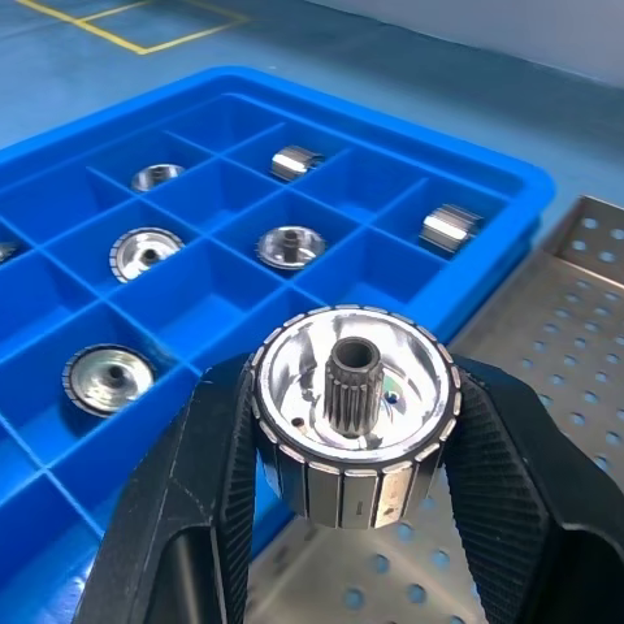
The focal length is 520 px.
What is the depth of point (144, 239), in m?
0.268
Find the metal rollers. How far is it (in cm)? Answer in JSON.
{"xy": [354, 391], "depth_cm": 8.1}
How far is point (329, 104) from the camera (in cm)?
33.1
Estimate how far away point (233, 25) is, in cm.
67.1
